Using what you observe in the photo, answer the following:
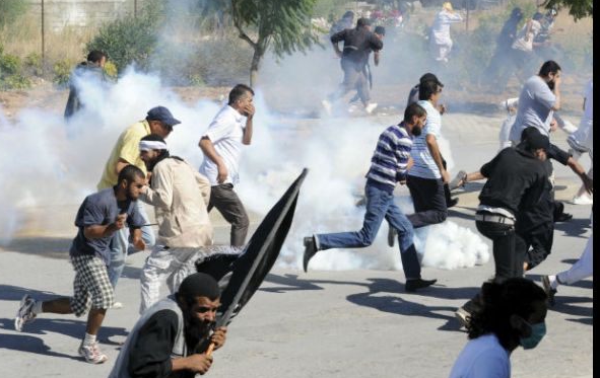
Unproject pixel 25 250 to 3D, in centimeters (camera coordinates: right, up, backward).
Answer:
(-258, -58, -1174)

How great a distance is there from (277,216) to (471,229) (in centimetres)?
803

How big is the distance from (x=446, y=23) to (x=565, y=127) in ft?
36.7

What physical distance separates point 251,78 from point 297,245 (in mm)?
11207

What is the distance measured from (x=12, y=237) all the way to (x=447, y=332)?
202 inches

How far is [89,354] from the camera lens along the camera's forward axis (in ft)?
26.9

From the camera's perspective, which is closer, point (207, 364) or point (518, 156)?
point (207, 364)

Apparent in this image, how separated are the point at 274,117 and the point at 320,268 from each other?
30.8ft

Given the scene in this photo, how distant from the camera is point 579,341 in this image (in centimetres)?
875

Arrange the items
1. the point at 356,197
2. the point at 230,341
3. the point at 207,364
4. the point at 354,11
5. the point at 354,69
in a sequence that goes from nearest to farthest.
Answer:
the point at 207,364 < the point at 230,341 < the point at 356,197 < the point at 354,69 < the point at 354,11

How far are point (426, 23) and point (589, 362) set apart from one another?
82.3ft

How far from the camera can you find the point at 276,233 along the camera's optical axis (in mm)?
5021

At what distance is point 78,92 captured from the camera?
13.3 m

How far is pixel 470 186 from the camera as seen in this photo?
15.0 m

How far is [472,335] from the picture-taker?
4.66 meters

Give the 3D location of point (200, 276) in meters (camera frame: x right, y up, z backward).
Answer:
(-0.40, -0.35, -4.98)

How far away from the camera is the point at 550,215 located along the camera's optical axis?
30.4 ft

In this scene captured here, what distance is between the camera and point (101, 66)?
13292 mm

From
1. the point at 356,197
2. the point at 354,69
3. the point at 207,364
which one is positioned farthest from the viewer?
the point at 354,69

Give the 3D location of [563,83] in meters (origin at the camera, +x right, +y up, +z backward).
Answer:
(5.38, 2.15, -25.73)

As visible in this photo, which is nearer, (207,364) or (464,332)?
(207,364)

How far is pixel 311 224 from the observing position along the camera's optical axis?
12349 millimetres

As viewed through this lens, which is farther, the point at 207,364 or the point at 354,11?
the point at 354,11
